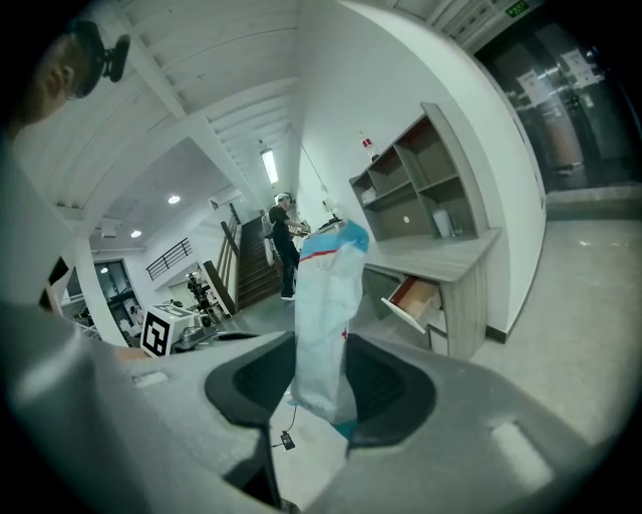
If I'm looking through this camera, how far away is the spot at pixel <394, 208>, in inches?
42.3 in

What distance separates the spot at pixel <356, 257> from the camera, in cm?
10.4 cm

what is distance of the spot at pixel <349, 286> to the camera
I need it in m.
0.104 m

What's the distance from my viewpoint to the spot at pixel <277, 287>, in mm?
3100 mm

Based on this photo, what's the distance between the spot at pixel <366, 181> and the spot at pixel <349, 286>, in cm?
131.2 cm

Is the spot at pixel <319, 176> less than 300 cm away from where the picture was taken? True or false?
True

